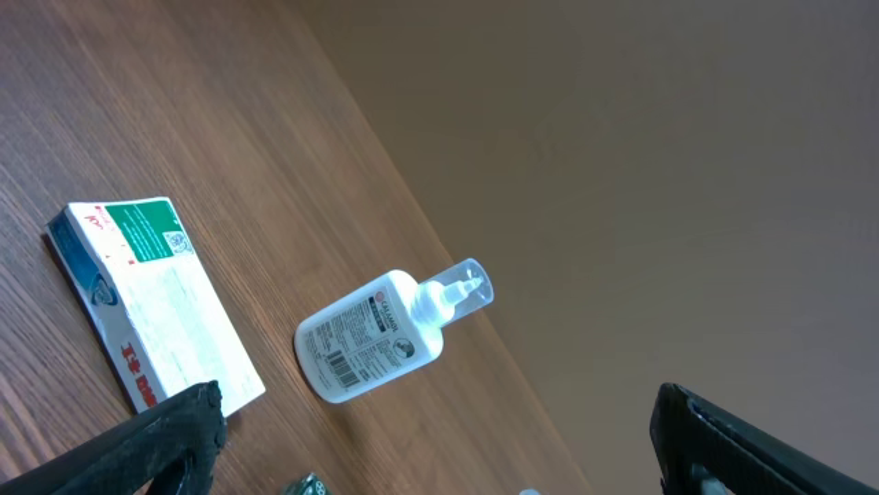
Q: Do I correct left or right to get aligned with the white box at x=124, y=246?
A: left
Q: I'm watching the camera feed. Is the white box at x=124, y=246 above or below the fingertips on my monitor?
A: above
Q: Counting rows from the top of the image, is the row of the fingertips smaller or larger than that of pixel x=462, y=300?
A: larger
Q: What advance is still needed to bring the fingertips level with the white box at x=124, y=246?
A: 4.6 in
